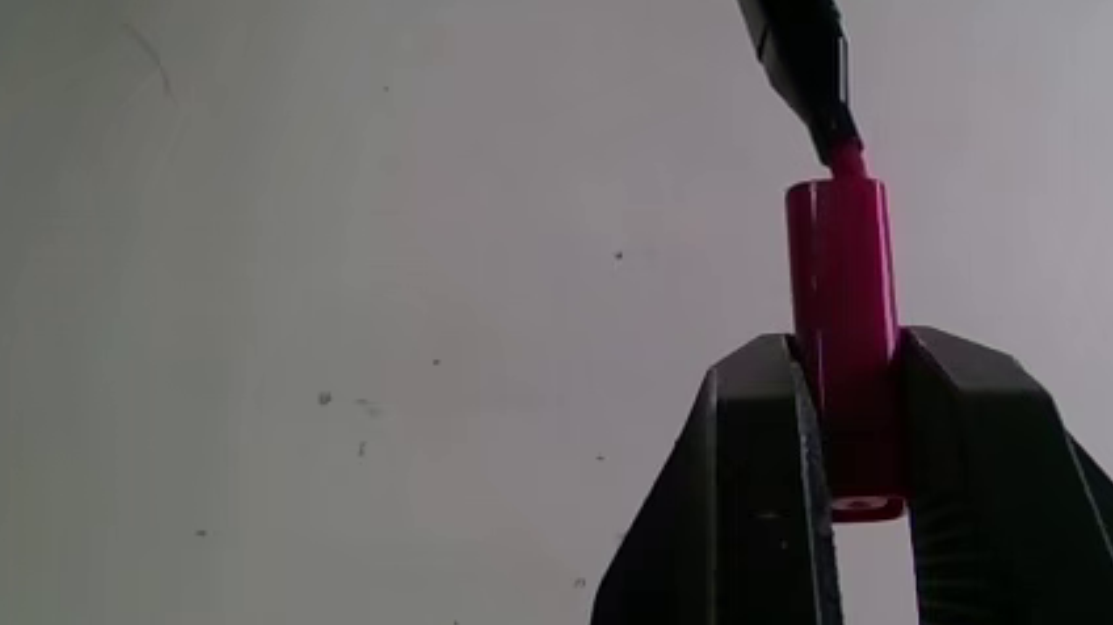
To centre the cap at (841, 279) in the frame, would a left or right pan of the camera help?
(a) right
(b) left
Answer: a
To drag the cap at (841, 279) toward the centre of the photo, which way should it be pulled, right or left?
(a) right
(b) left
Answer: b
